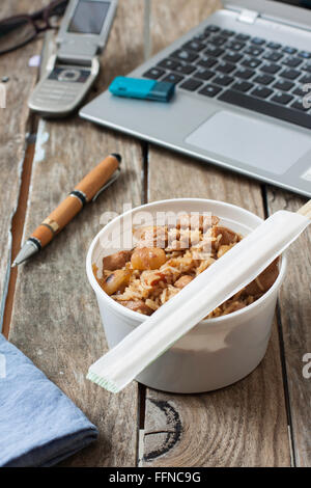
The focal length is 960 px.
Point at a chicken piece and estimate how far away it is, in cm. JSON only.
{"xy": [197, 221], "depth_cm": 58.4}
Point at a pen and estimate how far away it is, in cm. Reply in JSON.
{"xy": [72, 206], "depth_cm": 67.6}
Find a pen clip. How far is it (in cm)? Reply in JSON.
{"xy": [108, 184], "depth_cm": 70.7}
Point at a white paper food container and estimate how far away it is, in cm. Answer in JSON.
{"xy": [210, 337], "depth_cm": 52.2}
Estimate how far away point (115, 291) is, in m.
0.560
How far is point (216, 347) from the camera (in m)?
0.530
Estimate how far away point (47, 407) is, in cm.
53.7
